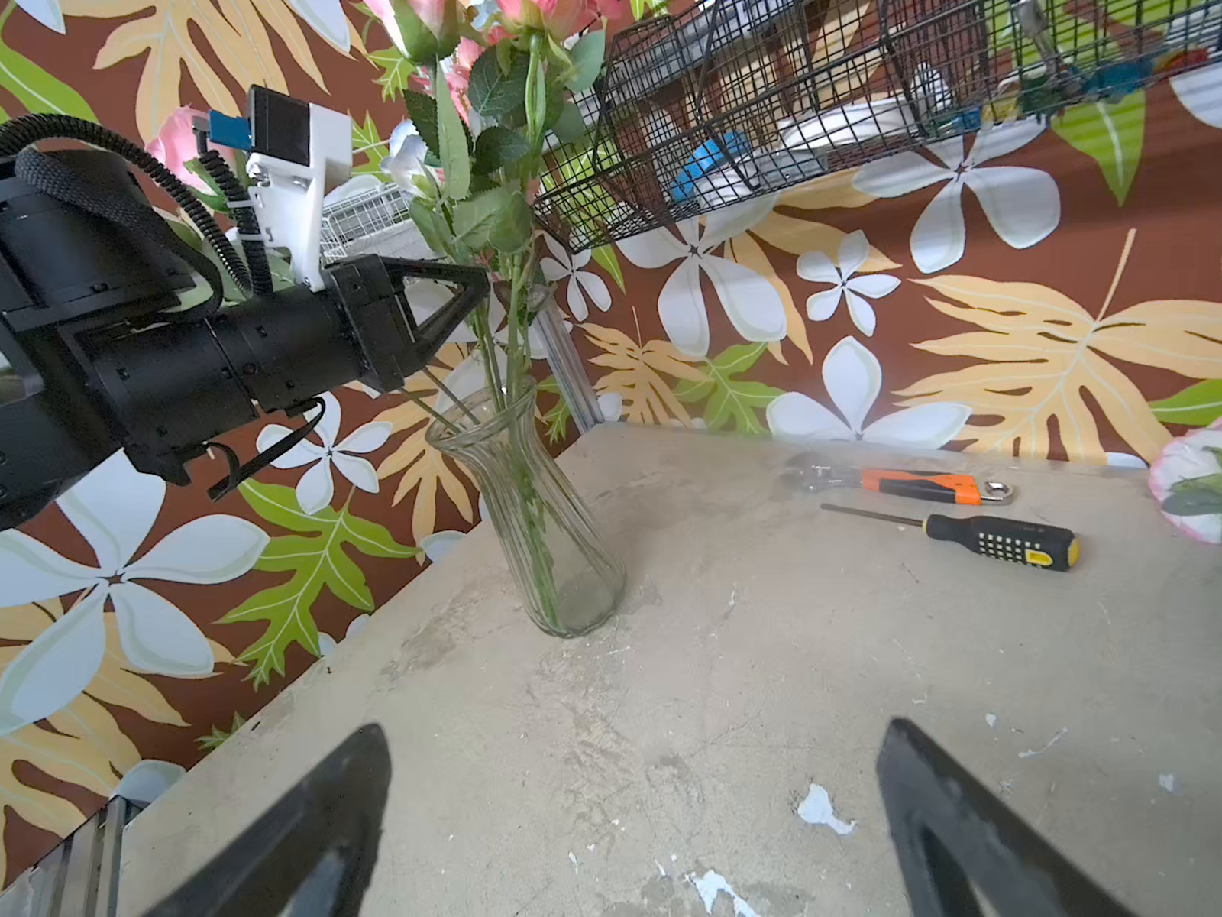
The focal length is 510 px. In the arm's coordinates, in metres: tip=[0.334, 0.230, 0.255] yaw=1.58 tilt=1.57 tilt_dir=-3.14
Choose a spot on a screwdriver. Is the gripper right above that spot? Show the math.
Screwdriver: pixel (1042, 545)
Where the gripper would land: below the picture
Offset right in the picture ≈ 0.219 m
Offset up in the picture ≈ 0.224 m
Picture right, in the arm's axes = (cos(yaw), sin(yaw)) = (cos(1.58), sin(1.58)) = (-0.009, 1.000)
Picture up, in the arm's axes = (-sin(yaw), cos(yaw)) = (-1.000, -0.009)
Move = offset right * picture right + offset up * picture up = 0.219 * (-0.009, 1.000) + 0.224 * (-1.000, -0.009) = (-0.226, 0.217) m
New position = tip + move = (0.334, 0.230) + (-0.226, 0.217) = (0.108, 0.447) m
Distance to move = sqrt((-0.226)^2 + 0.217^2) = 0.313 m
Lined up (within 0.02 m)? 0.313 >= 0.02, so no
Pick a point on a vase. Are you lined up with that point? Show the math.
Vase: pixel (569, 575)
Where the gripper would land: below the picture
Offset right in the picture ≈ -0.125 m
Offset up in the picture ≈ 0.307 m
Picture right, in the arm's axes = (cos(yaw), sin(yaw)) = (cos(1.58), sin(1.58)) = (-0.009, 1.000)
Picture up, in the arm's axes = (-sin(yaw), cos(yaw)) = (-1.000, -0.009)
Move = offset right * picture right + offset up * picture up = -0.125 * (-0.009, 1.000) + 0.307 * (-1.000, -0.009) = (-0.306, -0.128) m
New position = tip + move = (0.334, 0.230) + (-0.306, -0.128) = (0.028, 0.102) m
Distance to move = sqrt((-0.306)^2 + (-0.128)^2) = 0.332 m
Lined up (within 0.02 m)? 0.332 >= 0.02, so no
